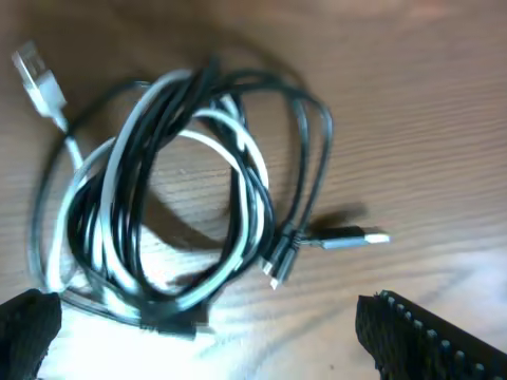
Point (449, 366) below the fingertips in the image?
Yes.
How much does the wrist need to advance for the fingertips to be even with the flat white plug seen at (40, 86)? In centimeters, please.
9.1 centimeters.
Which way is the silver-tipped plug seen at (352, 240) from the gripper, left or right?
Right.
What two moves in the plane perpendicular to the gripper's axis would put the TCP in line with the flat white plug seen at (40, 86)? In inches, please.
3.1 inches to the left, 1.8 inches up.
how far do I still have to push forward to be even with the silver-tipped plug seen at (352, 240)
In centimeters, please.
11.0 centimeters.
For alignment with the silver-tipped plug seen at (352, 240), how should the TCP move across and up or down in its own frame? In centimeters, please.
8.9 centimeters to the right, 5.1 centimeters down.
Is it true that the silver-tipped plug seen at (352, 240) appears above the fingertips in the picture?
Yes.
